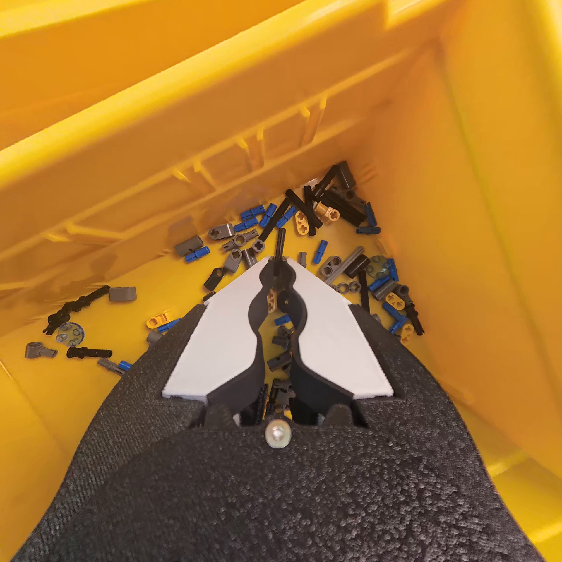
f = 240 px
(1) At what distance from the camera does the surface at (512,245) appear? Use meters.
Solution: Roughly 0.084 meters.
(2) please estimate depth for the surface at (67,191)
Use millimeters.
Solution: Maybe 63 millimeters.
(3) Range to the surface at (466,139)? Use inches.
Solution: About 3.2 inches from the camera.
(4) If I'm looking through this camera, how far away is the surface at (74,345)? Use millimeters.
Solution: Roughly 150 millimeters from the viewpoint.
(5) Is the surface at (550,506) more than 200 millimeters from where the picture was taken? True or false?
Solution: False
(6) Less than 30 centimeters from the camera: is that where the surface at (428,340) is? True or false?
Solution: True
